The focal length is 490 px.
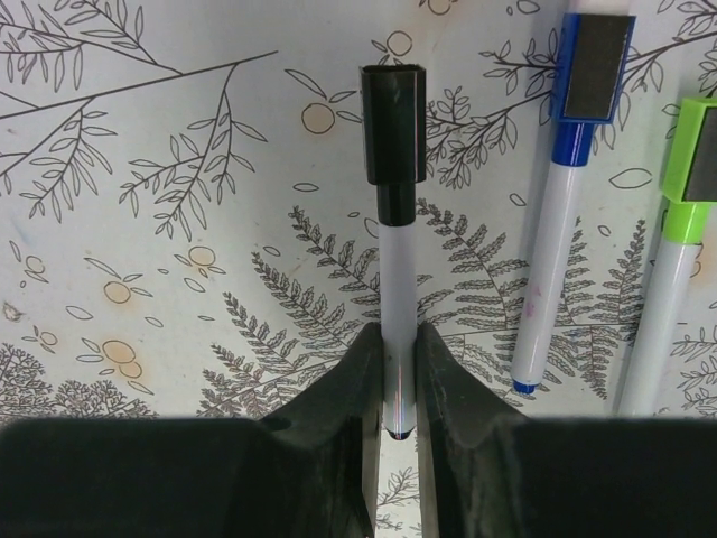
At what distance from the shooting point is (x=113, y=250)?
0.507 ft

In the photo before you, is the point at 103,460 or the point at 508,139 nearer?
the point at 103,460

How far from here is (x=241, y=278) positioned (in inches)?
5.98

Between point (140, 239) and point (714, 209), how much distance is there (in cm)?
16.2

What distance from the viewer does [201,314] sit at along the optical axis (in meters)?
0.160

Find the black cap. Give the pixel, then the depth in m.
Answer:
(393,124), 0.103 m

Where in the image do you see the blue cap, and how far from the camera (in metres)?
[593,67], 0.101 metres

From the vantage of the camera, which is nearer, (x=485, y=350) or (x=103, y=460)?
(x=103, y=460)

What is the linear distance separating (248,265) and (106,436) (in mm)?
116

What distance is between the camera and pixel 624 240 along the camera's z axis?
12.8 cm

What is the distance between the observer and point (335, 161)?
0.131 meters

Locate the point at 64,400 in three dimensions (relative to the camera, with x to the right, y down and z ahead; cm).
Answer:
(-10.7, 4.8, 18.6)

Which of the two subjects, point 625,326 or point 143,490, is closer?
point 143,490

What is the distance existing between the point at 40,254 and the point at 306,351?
88 millimetres

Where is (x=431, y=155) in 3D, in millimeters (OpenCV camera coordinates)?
(19, -30, 126)

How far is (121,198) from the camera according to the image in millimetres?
146

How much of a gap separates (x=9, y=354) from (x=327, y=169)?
13.6 cm

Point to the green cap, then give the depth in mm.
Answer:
[711,157], 104 mm

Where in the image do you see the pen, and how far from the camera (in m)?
(398, 270), 0.120 m

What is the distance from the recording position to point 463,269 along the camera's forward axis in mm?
139

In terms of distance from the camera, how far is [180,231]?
0.148 metres
